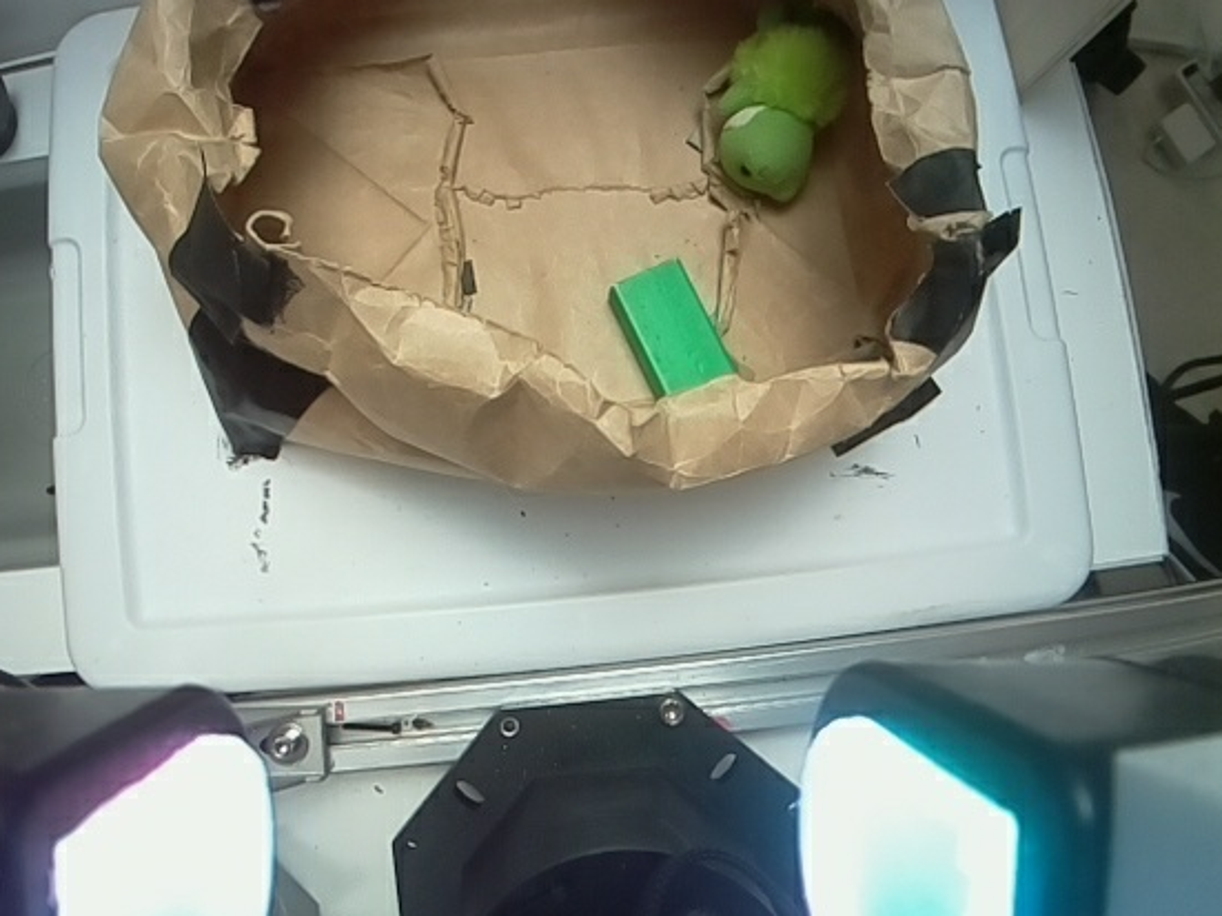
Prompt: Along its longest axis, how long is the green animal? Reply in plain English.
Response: The estimate for the length of the green animal is 2.6in.

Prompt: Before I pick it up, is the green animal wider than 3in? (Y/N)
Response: N

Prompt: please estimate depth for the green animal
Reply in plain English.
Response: The picture puts the green animal at a depth of 10.1in.

